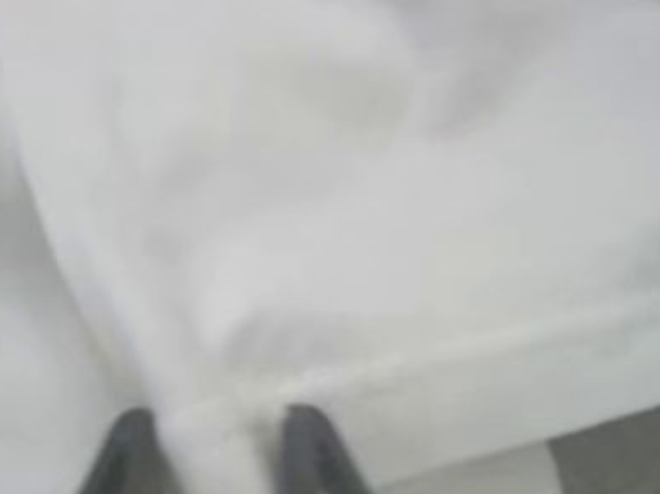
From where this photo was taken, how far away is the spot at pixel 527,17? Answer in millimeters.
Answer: 135 mm from the camera.
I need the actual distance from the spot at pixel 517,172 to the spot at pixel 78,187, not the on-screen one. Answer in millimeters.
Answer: Roughly 63 mm.
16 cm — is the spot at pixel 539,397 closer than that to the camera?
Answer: yes
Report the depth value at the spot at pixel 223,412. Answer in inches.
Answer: 3.8 in or so.
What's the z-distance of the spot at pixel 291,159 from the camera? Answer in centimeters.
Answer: The camera is 11.7 cm from the spot at pixel 291,159.
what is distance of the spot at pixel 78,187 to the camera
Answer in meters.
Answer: That's 0.102 m.
